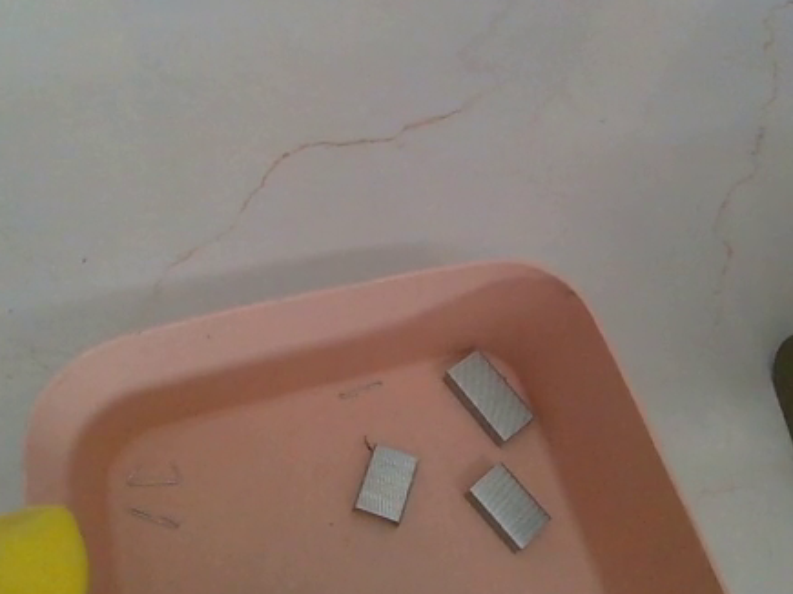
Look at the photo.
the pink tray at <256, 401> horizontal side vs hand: Left
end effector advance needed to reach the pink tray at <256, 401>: 9.0 cm
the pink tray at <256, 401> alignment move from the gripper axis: 4.9 cm to the left; 4.3 cm down
